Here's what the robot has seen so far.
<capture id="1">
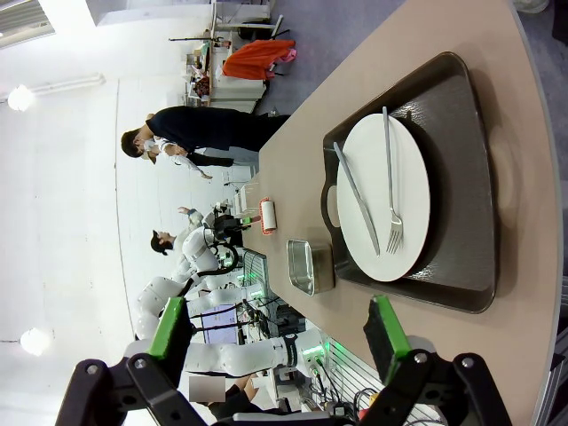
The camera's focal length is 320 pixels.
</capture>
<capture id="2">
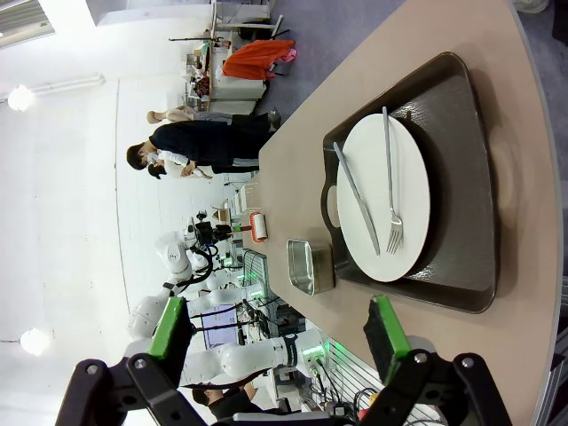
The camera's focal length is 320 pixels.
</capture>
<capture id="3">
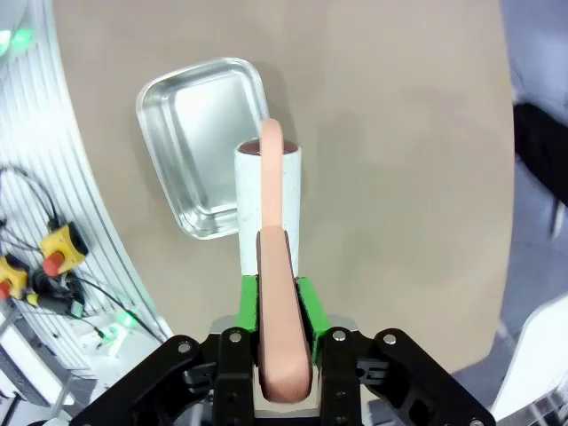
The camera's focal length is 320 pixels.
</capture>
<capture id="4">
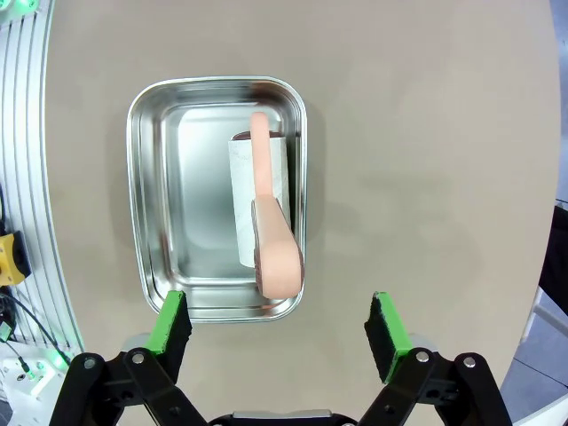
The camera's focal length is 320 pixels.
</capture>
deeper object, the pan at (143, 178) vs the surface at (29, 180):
the surface at (29, 180)
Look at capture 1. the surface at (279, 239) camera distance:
1.14 m
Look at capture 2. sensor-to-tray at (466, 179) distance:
0.33 m
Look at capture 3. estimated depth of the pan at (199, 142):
0.37 m
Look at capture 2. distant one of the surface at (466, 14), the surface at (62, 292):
the surface at (62, 292)
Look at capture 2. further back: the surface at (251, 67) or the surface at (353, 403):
the surface at (251, 67)
